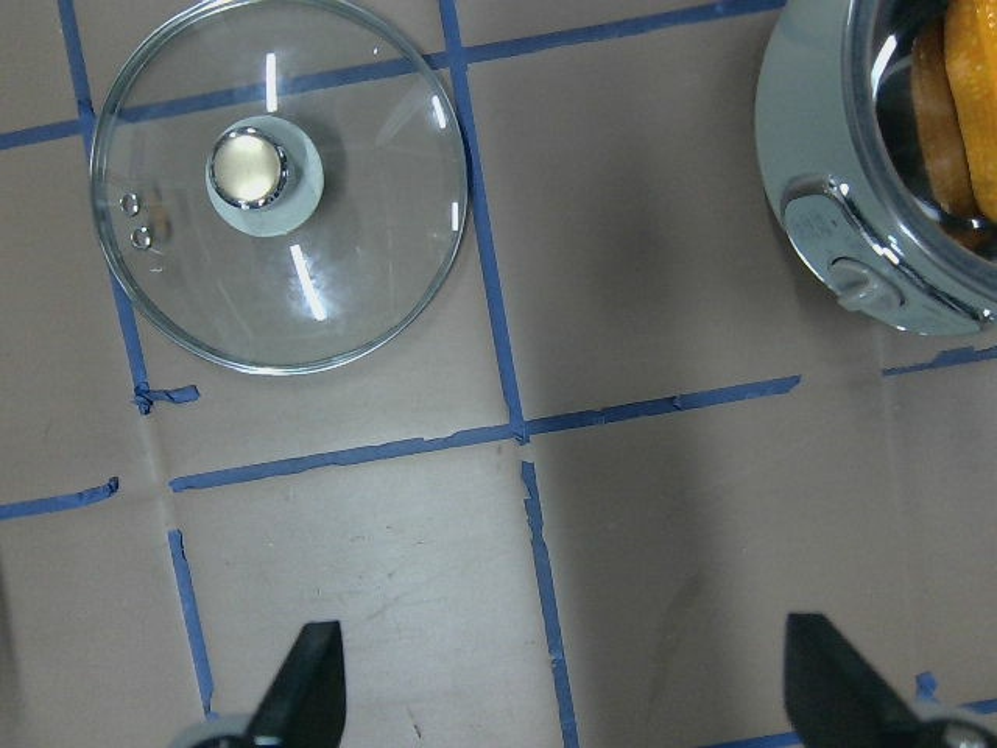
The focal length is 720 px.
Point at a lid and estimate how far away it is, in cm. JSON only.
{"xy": [278, 170], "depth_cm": 40.9}
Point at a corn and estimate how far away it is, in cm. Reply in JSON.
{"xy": [968, 35], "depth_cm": 37.2}
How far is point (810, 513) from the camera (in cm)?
47.2
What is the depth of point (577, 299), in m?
0.463
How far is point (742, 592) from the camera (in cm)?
47.8
